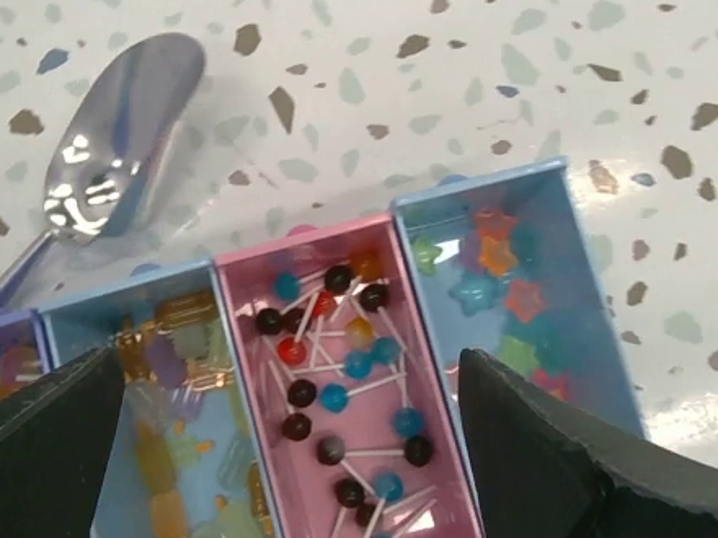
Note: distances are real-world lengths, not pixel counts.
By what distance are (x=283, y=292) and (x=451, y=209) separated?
92 mm

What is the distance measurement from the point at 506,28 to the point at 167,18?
0.189 m

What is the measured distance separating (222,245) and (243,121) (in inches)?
2.71

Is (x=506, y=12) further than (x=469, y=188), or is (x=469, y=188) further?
(x=506, y=12)

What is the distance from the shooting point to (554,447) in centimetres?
9.4

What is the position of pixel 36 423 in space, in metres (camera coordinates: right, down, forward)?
(-0.050, 0.024, 0.096)

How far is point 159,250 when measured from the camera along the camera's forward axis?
0.331 m

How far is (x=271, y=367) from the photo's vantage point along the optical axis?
32.1 cm

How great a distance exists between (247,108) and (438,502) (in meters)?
0.227

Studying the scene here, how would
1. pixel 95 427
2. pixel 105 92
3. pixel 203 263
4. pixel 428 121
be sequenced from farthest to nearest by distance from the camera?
pixel 428 121, pixel 105 92, pixel 203 263, pixel 95 427

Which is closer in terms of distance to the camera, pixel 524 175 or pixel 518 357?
pixel 524 175

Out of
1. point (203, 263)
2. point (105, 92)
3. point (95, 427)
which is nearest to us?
point (95, 427)

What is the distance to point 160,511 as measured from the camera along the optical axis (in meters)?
0.307

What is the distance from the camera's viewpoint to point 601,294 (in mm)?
263

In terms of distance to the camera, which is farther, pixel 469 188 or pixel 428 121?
pixel 428 121

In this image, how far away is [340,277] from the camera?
12.50 inches

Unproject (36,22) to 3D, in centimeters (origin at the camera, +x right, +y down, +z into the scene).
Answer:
(-18.3, -14.0, 34.5)

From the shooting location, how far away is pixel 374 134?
13.45 inches

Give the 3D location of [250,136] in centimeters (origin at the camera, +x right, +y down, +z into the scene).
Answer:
(-5.9, -7.2, 34.0)

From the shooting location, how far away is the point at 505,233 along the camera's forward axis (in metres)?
0.324

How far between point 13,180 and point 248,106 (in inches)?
5.29

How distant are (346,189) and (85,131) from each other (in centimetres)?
13.6

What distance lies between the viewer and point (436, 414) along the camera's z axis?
26.9 centimetres
